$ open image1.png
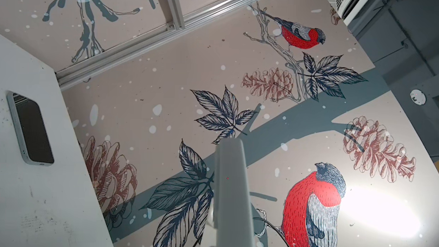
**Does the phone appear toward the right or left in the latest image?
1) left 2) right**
1) left

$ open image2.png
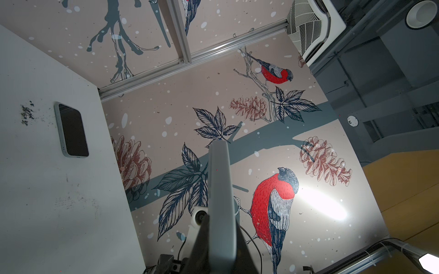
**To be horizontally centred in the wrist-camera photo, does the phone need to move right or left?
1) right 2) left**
1) right

